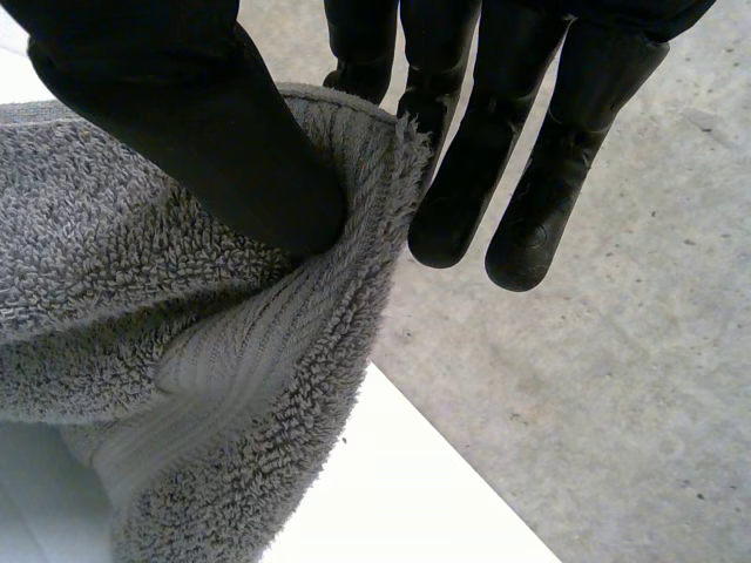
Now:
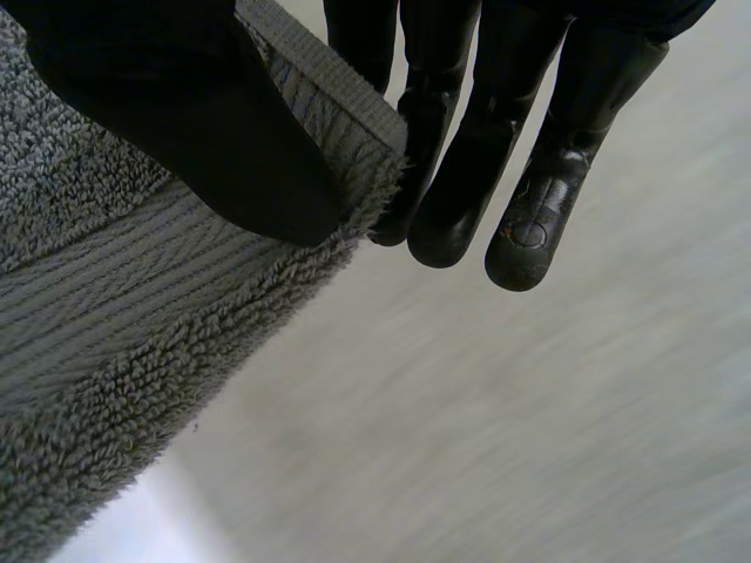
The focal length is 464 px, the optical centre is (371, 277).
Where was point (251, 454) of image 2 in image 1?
[483, 414]
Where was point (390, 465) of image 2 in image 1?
[607, 405]
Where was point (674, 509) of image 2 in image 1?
out of view
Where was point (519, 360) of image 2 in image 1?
[713, 294]
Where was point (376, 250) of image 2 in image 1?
hidden
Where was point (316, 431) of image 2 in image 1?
[534, 386]
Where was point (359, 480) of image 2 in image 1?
[582, 422]
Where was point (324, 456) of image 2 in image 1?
[546, 407]
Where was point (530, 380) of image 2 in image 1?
[729, 310]
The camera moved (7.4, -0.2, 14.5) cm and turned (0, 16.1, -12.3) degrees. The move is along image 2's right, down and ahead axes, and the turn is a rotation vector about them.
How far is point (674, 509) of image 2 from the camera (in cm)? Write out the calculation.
Match in image 1: out of view, so can't triangulate
Depth ≈ 54.3 cm
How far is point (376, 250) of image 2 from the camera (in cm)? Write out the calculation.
Match in image 1: hidden, so can't triangulate
Depth ≈ 57.3 cm
